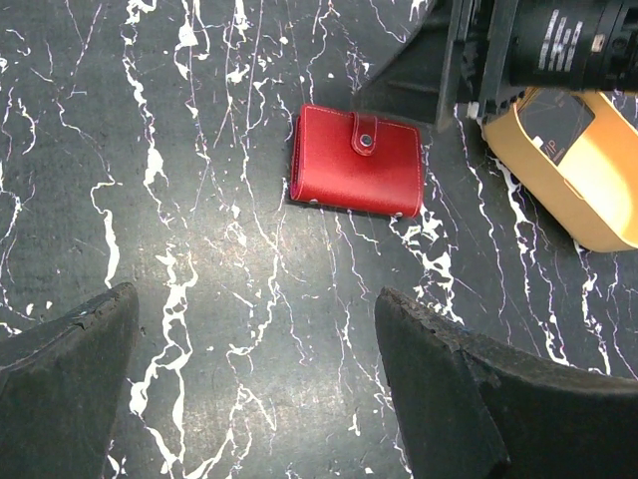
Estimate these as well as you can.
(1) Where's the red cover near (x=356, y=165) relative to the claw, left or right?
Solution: Right
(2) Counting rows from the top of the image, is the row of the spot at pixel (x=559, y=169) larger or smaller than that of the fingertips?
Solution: Smaller
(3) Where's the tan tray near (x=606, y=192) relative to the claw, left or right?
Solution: Right
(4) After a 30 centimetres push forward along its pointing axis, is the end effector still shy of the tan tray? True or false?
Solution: False
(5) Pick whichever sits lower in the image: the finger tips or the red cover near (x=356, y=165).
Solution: The finger tips
